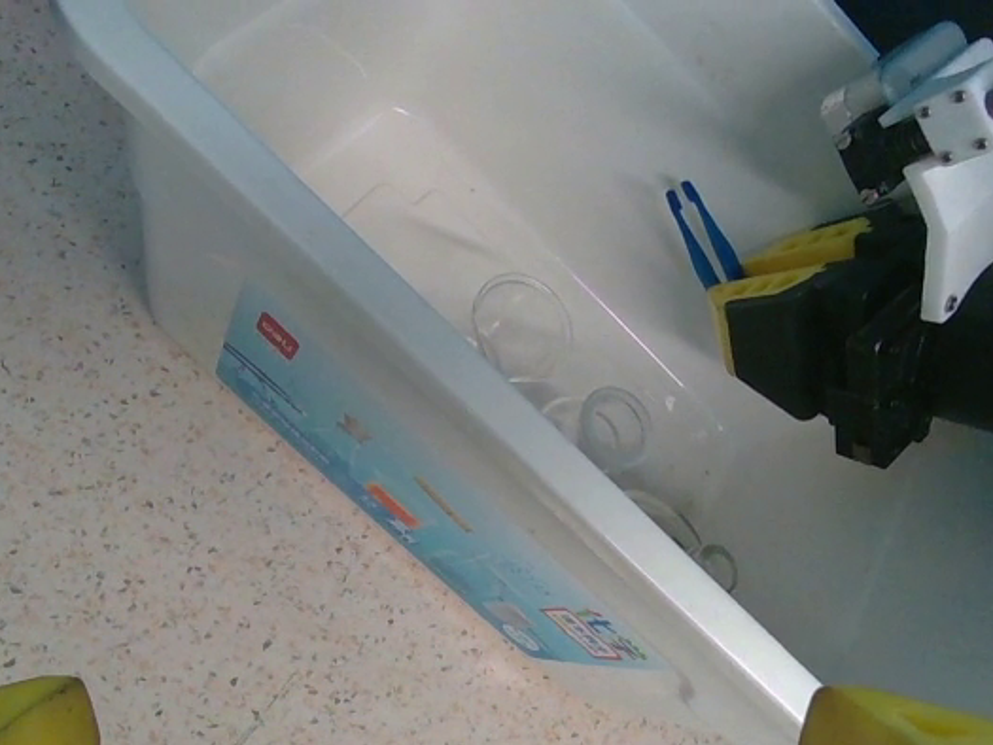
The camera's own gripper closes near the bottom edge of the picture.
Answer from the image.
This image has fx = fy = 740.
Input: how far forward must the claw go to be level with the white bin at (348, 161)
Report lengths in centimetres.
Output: 32.6cm.
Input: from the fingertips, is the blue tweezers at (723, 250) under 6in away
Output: Nope.
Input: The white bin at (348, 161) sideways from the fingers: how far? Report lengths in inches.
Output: Left by 2.0in.
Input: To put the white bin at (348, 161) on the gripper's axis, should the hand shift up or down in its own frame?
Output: Up.
